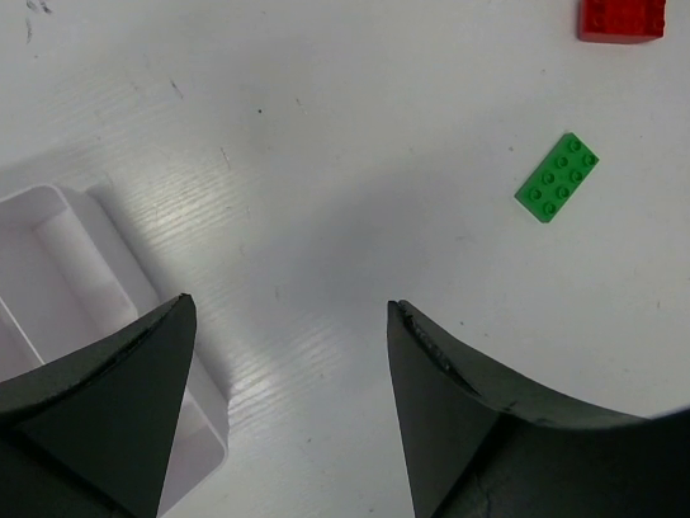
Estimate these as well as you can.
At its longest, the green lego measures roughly 2.5 inches.
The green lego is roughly 1.3 inches across.
